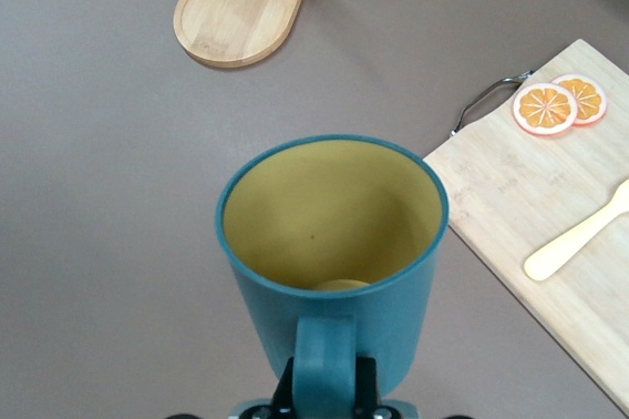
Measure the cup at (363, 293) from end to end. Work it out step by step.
Real span ≈ 10.8 cm
Endpoints: (300, 139), (400, 381)
Span in pixels = sqrt((400 - 300)^2 + (381 - 139)^2) = 262 px
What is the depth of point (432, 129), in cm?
43.7
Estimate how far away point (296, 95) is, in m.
0.458
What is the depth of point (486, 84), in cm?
44.8
